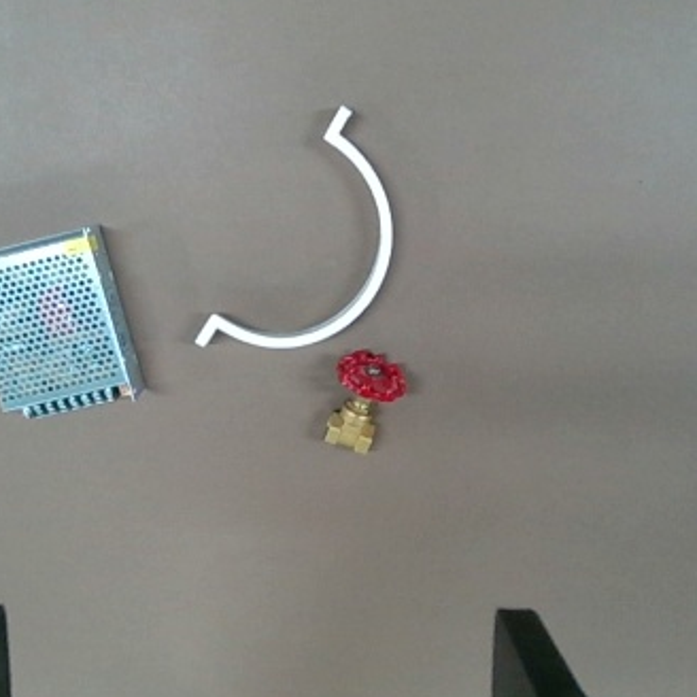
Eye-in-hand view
> Sideways, where's the white curved clip compared to the fingertips?
right 4.0 centimeters
> what's the forward distance to the white curved clip from the fingertips along the gripper's pointing direction
43.3 centimeters
